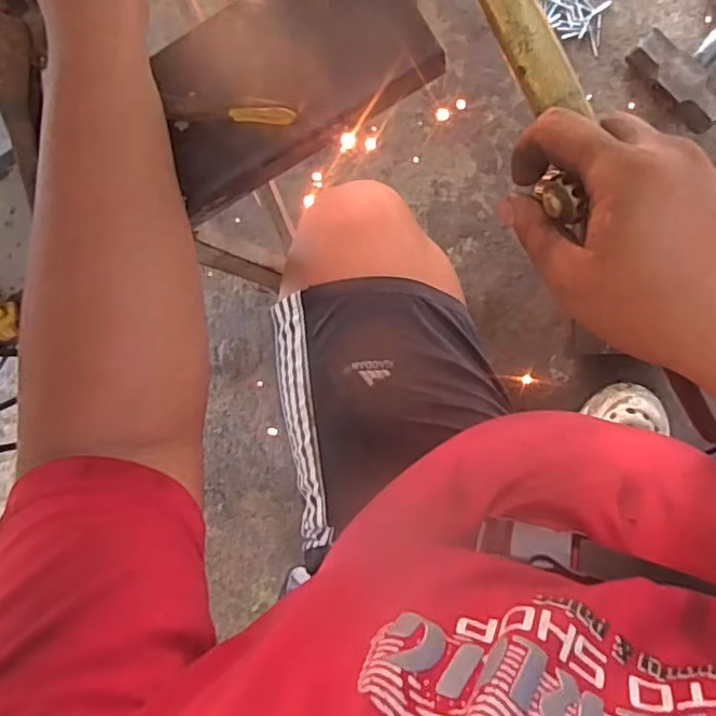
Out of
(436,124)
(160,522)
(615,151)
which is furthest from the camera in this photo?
(436,124)

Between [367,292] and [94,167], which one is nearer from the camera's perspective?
[94,167]

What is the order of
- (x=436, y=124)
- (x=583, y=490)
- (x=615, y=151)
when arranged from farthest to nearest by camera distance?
1. (x=436, y=124)
2. (x=583, y=490)
3. (x=615, y=151)

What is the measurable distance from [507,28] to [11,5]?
1.048ft

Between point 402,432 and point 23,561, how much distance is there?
0.30 meters

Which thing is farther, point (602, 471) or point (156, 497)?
point (602, 471)

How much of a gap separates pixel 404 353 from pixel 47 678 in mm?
335

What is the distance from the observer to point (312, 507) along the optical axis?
569 mm

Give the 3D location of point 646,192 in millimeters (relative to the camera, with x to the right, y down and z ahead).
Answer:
(124, -72, 245)

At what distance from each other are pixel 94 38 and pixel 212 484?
29.50 inches

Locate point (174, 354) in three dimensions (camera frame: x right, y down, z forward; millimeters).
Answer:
(-101, -6, 360)

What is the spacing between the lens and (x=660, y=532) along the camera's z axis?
1.149 feet

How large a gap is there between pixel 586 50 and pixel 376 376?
58.9cm

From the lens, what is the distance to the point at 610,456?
392mm

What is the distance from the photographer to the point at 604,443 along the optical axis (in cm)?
40.4

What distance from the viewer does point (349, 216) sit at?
1.770 ft

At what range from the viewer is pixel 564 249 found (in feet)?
0.91

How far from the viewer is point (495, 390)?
1.897ft

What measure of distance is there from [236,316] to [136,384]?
1.939 feet

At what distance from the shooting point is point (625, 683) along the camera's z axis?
10.45 inches

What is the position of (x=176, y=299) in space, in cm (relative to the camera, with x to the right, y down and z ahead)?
(-10.2, -3.7, 36.1)

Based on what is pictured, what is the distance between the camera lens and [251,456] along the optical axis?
96.7cm
